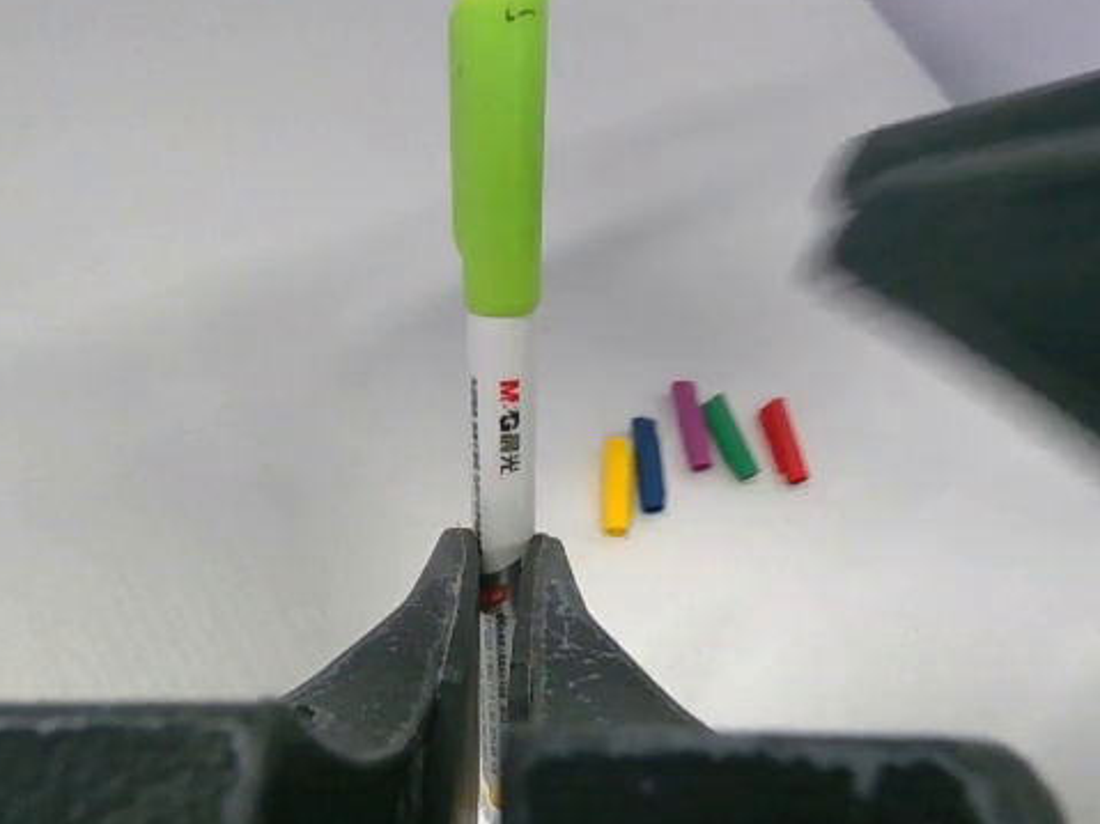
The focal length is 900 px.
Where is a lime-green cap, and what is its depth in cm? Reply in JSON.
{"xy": [497, 21], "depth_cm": 10.2}
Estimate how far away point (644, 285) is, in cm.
44.0
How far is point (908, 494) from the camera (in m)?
0.44
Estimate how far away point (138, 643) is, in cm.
28.4
